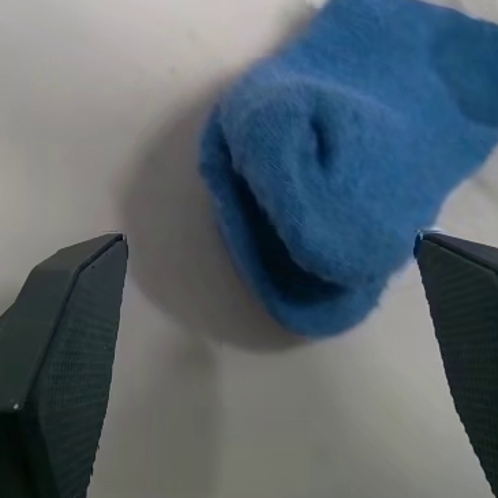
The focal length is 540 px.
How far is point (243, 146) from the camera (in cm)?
12.7
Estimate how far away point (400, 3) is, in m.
0.210
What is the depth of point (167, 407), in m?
0.108
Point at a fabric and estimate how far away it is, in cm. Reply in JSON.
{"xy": [336, 149], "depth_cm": 13.3}
